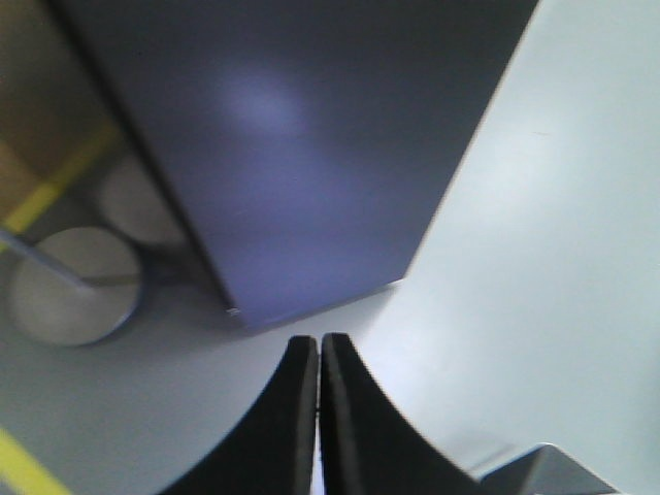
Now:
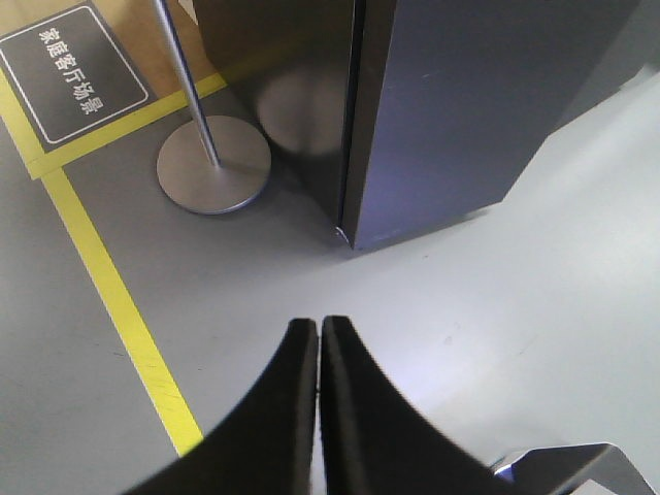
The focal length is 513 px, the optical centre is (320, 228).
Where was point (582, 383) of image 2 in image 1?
[503, 371]
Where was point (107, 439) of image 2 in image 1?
out of view
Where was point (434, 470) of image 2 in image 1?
on the gripper
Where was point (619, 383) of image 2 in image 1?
[535, 358]
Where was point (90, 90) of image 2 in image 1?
out of view
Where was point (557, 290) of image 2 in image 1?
[454, 289]
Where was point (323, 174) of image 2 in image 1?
[192, 269]
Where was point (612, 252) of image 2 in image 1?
[488, 234]
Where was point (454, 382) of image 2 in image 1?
hidden
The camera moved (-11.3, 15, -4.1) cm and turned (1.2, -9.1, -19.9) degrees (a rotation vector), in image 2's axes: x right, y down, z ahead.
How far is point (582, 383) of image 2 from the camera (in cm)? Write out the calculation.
Match in image 1: (503, 371)
Lens distortion: small
With the camera's turn undone = (503, 371) rotated by (-1.2, 9.1, 19.9) degrees = (533, 465)
Parallax in y = 465 − 383 = 82 px
Pixels from centre = 465 − 228 = 237 px
Depth = (focal length × move down − pixels from centre × move ahead) ÷ parallax = (513 × 15 − 237 × (-4.1)) ÷ 82 = (7695 − (-971.7)) ÷ 82 = 8666.7 ÷ 82 = 105.7 cm
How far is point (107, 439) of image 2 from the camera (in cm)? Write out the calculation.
Match in image 1: out of view, so can't triangulate
Depth ≈ 102.3 cm
